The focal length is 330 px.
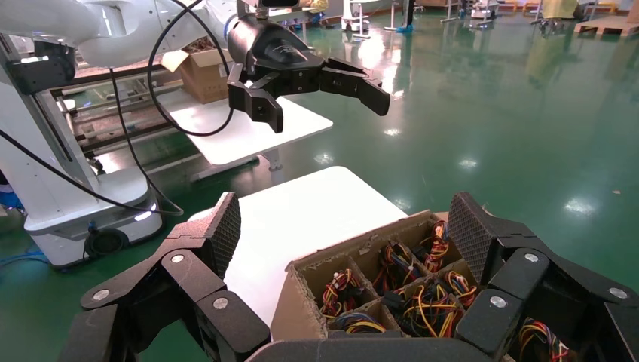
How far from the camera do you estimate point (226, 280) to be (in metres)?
0.81

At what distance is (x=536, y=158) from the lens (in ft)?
7.93

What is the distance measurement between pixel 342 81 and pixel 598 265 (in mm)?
1890

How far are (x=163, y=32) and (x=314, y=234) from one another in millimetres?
612

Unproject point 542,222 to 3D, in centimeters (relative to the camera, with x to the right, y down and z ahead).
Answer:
(125.7, 21.9, 186.3)

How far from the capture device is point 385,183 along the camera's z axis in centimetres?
230.4

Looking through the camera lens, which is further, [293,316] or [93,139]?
[93,139]

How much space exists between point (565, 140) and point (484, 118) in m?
0.67

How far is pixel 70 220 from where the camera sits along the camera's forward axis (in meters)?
1.65

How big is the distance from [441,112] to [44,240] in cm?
317.6

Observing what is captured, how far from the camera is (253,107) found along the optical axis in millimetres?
281

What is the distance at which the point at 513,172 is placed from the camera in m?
2.29

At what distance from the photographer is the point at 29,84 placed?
4.323 feet

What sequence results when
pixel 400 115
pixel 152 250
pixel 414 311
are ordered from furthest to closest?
1. pixel 400 115
2. pixel 152 250
3. pixel 414 311

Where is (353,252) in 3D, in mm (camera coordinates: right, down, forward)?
(49, 105, 512)

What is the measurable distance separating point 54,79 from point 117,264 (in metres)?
0.97

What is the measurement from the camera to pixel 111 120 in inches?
91.28

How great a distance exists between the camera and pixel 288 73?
1.091 feet

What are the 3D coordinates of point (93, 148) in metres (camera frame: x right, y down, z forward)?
(-1.436, -0.228, 2.049)

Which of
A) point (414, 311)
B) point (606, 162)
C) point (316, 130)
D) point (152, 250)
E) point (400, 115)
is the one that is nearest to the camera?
point (414, 311)

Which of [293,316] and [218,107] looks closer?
[293,316]

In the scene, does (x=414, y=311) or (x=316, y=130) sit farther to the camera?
(x=316, y=130)

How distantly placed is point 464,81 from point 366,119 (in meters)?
1.56
